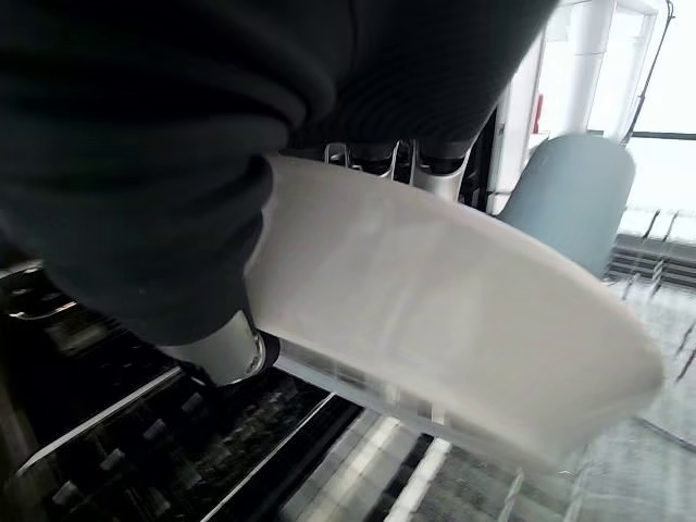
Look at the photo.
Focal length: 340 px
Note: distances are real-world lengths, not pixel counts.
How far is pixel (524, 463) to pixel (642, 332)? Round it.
~0.06 m.
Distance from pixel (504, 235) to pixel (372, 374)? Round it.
~0.05 m.
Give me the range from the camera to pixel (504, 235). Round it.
~0.08 m.
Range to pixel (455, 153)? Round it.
~0.11 m.
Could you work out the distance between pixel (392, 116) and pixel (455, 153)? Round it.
~0.04 m.
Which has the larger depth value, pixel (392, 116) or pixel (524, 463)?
Pixel (524, 463).
